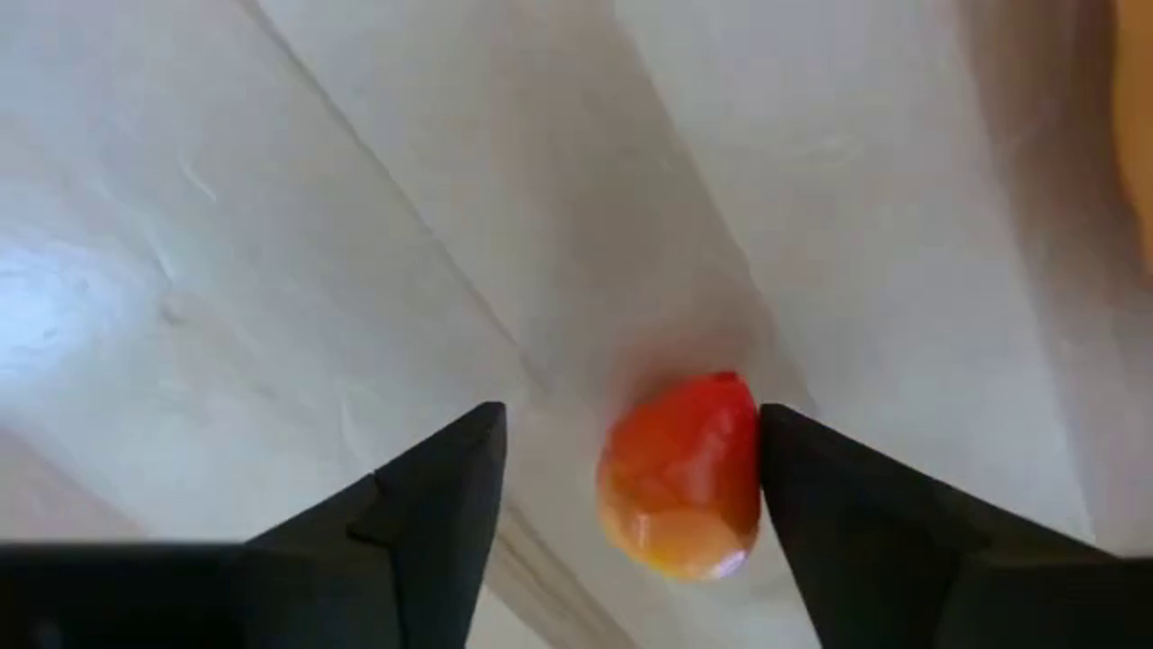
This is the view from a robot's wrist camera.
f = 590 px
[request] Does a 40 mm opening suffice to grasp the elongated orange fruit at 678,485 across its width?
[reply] yep
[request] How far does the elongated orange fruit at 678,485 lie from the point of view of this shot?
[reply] About 96 mm.
